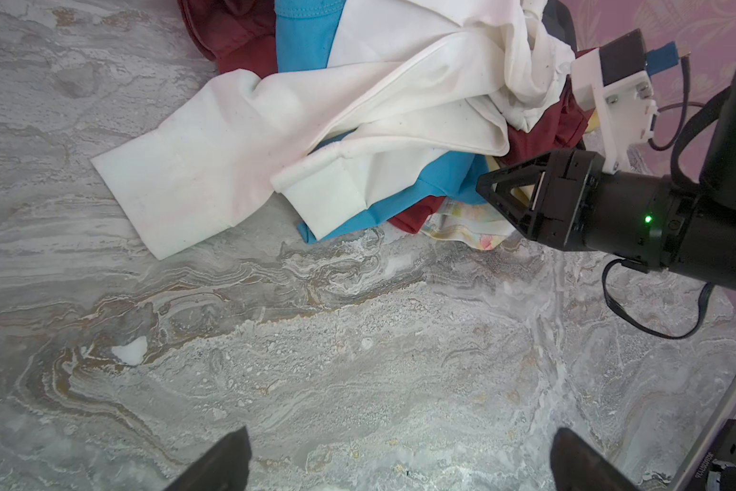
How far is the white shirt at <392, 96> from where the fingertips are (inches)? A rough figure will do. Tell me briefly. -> Right now, the white shirt at <392, 96> is 10 inches from the gripper tips.
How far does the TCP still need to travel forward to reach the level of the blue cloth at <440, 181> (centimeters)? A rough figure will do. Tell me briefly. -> The approach depth from the fingertips to the blue cloth at <440, 181> is about 24 centimeters.
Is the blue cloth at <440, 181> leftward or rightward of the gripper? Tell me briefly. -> Relative to the gripper, the blue cloth at <440, 181> is on the right.
